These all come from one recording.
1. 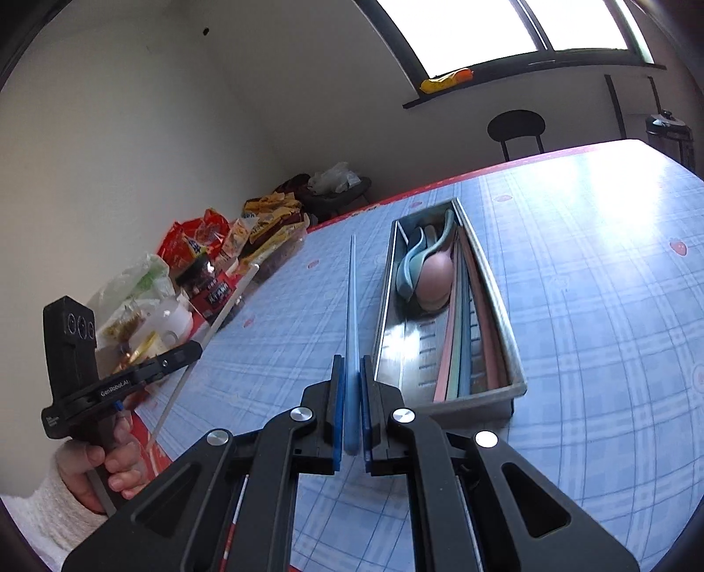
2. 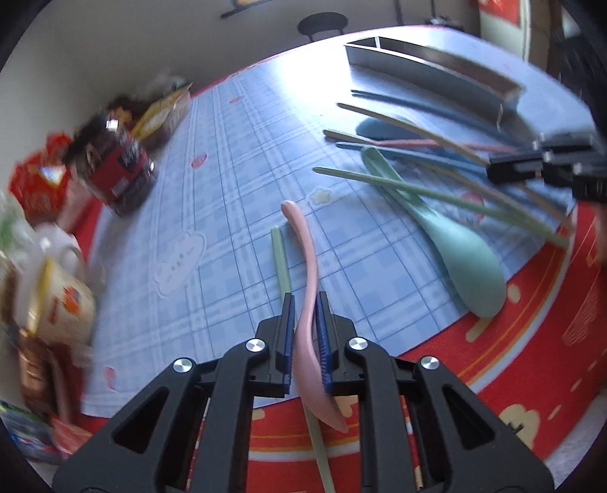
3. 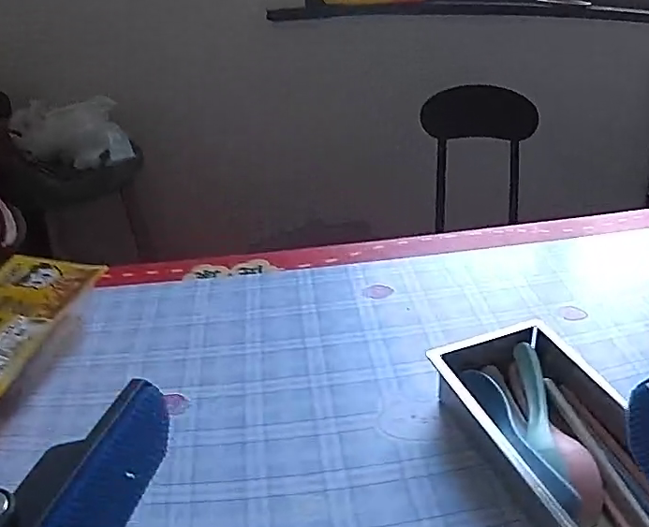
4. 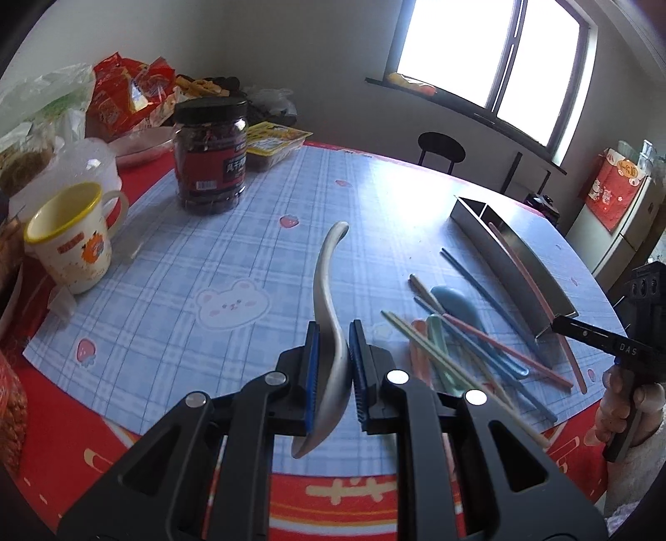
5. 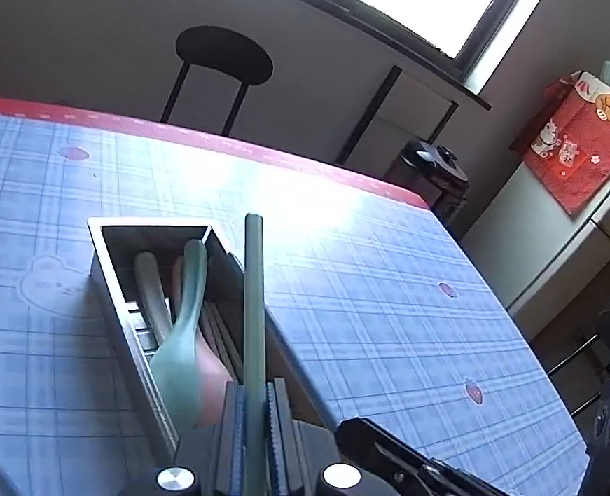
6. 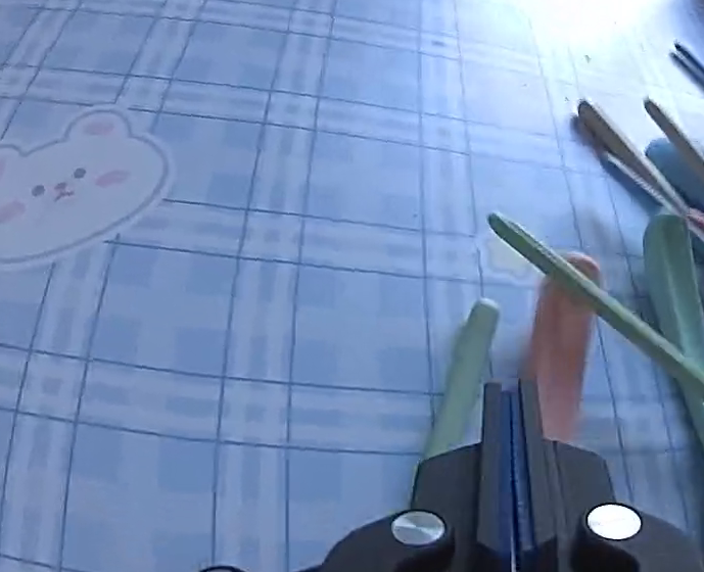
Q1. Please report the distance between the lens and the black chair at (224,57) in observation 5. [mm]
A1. Relative to the camera, the black chair at (224,57) in observation 5 sits at a depth of 971 millimetres.

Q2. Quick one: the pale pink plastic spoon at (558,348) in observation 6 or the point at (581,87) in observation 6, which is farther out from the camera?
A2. For the point at (581,87) in observation 6 versus the pale pink plastic spoon at (558,348) in observation 6, the deeper object is the point at (581,87) in observation 6.

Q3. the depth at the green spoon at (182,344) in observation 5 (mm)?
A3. Relative to the camera, the green spoon at (182,344) in observation 5 sits at a depth of 230 millimetres.

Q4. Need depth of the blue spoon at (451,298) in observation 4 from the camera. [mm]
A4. Seen from the camera, the blue spoon at (451,298) in observation 4 lies at a depth of 250 millimetres.

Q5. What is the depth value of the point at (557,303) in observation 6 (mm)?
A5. The point at (557,303) in observation 6 sits 163 millimetres from the camera.

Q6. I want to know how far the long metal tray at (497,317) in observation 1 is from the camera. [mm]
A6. The depth of the long metal tray at (497,317) in observation 1 is 152 millimetres.

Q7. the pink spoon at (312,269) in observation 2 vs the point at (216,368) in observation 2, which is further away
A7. Checking the pink spoon at (312,269) in observation 2 against the point at (216,368) in observation 2, the farther from the camera turns out to be the pink spoon at (312,269) in observation 2.

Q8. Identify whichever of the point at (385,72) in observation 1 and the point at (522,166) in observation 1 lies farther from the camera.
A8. Comparing the point at (385,72) in observation 1 with the point at (522,166) in observation 1, the object at greater depth is the point at (385,72) in observation 1.

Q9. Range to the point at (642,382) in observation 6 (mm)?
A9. The depth of the point at (642,382) in observation 6 is 164 millimetres.

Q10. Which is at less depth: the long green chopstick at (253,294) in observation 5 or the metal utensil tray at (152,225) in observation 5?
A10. Depth-wise, of the long green chopstick at (253,294) in observation 5 and the metal utensil tray at (152,225) in observation 5, the nearer is the long green chopstick.

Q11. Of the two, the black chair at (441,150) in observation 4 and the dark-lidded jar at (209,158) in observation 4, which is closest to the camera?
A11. For the black chair at (441,150) in observation 4 versus the dark-lidded jar at (209,158) in observation 4, closer to the camera is the dark-lidded jar.

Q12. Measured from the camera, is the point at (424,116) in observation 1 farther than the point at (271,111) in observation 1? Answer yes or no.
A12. No

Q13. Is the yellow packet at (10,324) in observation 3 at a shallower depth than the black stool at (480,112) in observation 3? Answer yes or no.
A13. Yes

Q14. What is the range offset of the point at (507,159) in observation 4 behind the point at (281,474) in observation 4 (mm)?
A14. The depth of the point at (507,159) in observation 4 exceeds that of the point at (281,474) in observation 4 by 1111 millimetres.

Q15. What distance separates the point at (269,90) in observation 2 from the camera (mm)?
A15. The point at (269,90) in observation 2 appears at a camera distance of 317 millimetres.

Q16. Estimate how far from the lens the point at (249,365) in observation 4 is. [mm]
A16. Relative to the camera, the point at (249,365) in observation 4 sits at a depth of 175 millimetres.

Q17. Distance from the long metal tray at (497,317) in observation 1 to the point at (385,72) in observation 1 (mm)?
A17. A string stretched from the point at (385,72) in observation 1 to the long metal tray at (497,317) in observation 1 would measure 1262 millimetres.

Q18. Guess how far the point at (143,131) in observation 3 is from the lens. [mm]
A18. The estimated depth of the point at (143,131) in observation 3 from the camera is 1237 millimetres.

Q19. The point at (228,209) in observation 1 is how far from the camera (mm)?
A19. The point at (228,209) in observation 1 appears at a camera distance of 1089 millimetres.

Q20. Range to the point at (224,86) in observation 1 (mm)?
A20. The distance between the lens and the point at (224,86) in observation 1 is 1093 millimetres.

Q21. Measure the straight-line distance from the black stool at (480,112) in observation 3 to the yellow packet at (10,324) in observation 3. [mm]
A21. Measured in 3D, the distance from the black stool at (480,112) in observation 3 to the yellow packet at (10,324) in observation 3 is 968 millimetres.

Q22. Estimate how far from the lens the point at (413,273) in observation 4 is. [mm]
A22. From where the picture was taken, the point at (413,273) in observation 4 is about 291 millimetres away.

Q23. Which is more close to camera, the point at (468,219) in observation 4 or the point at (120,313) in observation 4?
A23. Of the point at (120,313) in observation 4 and the point at (468,219) in observation 4, the one nearer the lens is the point at (120,313) in observation 4.

